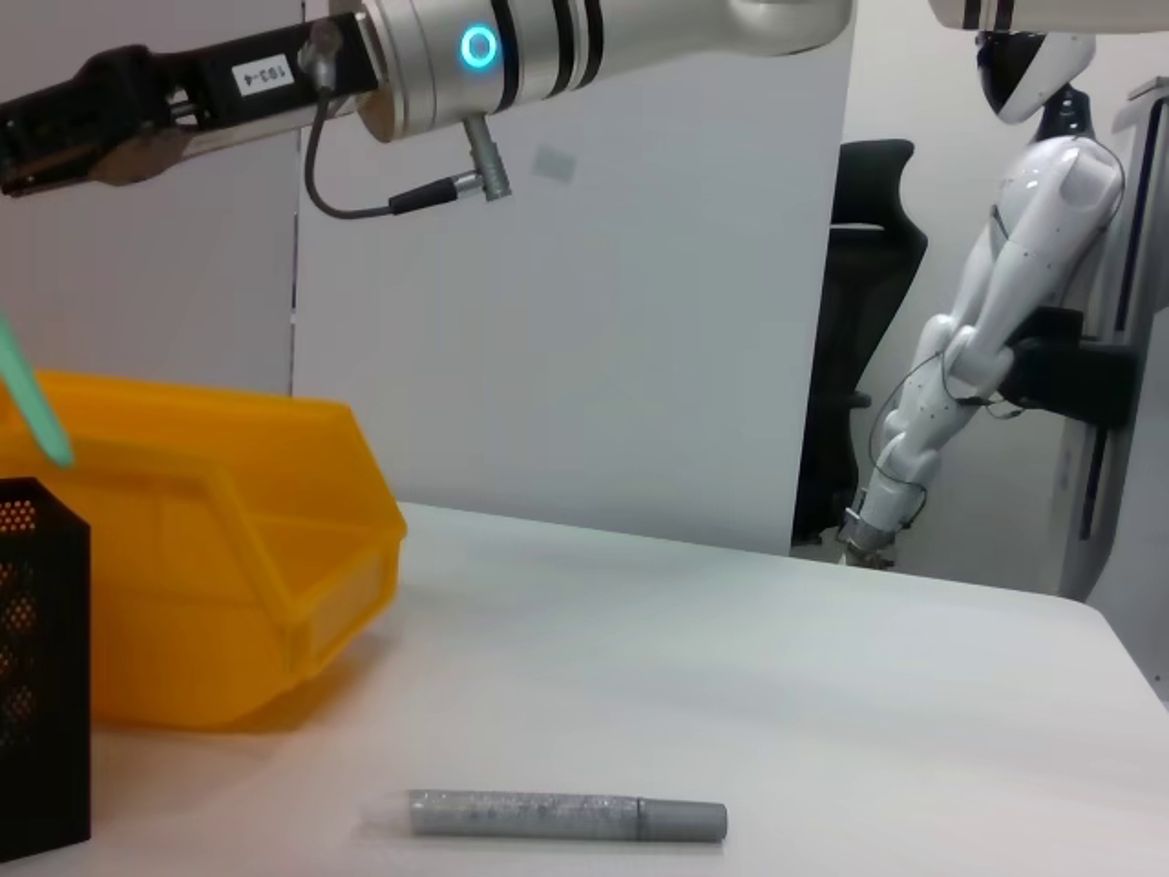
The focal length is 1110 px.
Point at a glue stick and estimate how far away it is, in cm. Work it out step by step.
Position in the image: (568, 815)
Endpoints: (368, 811), (725, 821)
Span in pixels = sqrt((725 - 368)^2 + (821 - 811)^2) = 357 px
Real span ≈ 13.0 cm
Depth = focal length * real span / span in pixels = 1110 * 13.0 / 357 = 40.4 cm
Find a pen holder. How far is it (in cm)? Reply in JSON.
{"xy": [37, 678], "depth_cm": 35.4}
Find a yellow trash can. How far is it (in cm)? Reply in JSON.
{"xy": [221, 550], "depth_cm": 43.1}
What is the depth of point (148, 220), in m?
0.77
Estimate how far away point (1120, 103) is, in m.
2.26
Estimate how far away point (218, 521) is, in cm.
42.7
